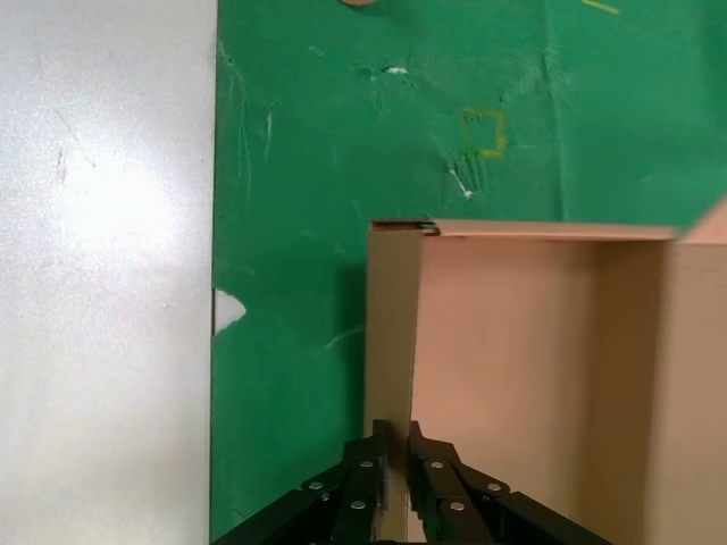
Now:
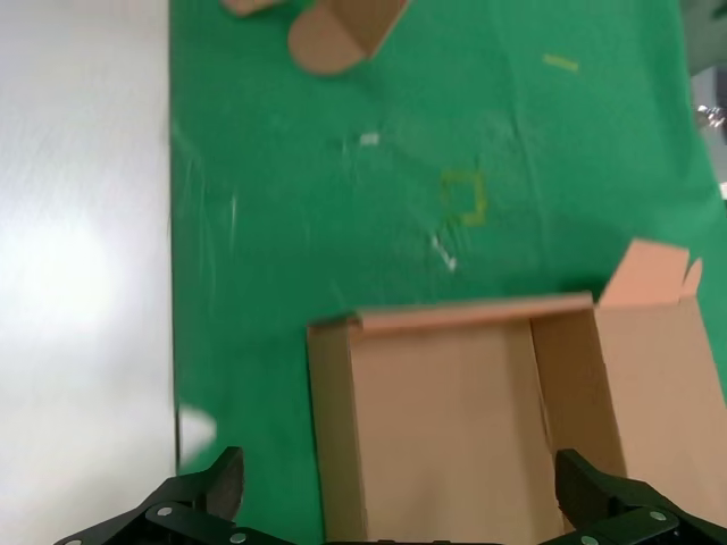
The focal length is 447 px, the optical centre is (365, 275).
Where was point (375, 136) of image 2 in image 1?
[403, 68]
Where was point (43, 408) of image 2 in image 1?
[109, 274]
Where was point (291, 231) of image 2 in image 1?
[319, 148]
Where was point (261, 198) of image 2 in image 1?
[294, 116]
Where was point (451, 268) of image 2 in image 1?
[467, 198]
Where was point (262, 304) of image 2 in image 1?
[291, 210]
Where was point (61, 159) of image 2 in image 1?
[126, 69]
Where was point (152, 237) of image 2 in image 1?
[199, 143]
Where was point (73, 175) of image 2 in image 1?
[135, 84]
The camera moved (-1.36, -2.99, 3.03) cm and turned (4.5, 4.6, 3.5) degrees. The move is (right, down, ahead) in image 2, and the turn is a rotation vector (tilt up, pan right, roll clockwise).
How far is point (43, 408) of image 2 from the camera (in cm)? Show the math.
In image 1: (109, 274)
Lens distortion: small
Without the rotation = (109, 274) rotated by (-4.5, -4.6, -3.5) degrees = (59, 328)
Shift in y = 328 - 408 = -80 px
Pixels from centre = 328 - 275 = 53 px
Depth = (focal length * move down - pixels from centre * move ahead) / shift = (447 * (-2.99) - 53 * 3.03) / (-80) = (-1336.53 - 160.59) / (-80) = -1497.12 / (-80) = 18.7 cm
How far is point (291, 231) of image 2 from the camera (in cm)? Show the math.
In image 1: (319, 148)
Lens distortion: small
Without the rotation = (319, 148) rotated by (-4.5, -4.6, -3.5) degrees = (277, 188)
Shift in y = 188 - 231 = -43 px
Pixels from centre = 188 - 275 = -87 px
Depth = (focal length * move down - pixels from centre * move ahead) / shift = (447 * (-2.99) - (-87) * 3.03) / (-43) = (-1336.53 - (-263.61)) / (-43) = -1072.92 / (-43) = 25.0 cm
